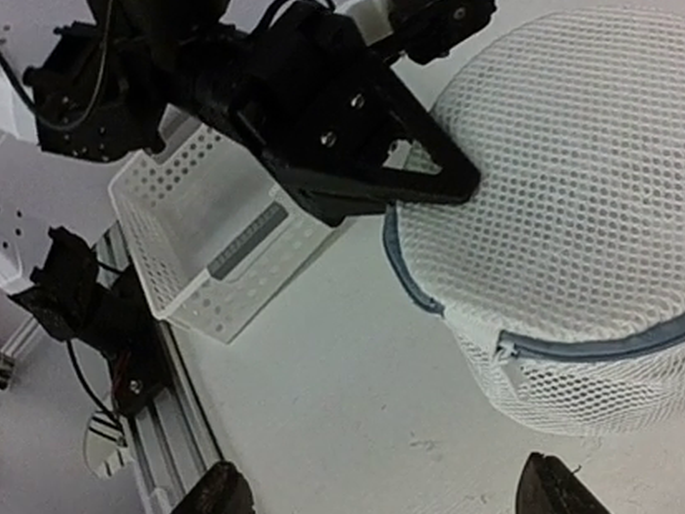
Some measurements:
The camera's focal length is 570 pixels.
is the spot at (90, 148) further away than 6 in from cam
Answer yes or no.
Yes

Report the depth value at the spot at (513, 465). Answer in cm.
32.2 cm

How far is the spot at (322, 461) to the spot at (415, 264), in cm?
24.3 cm

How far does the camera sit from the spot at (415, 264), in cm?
21.1 cm

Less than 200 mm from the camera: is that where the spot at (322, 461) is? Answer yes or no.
No

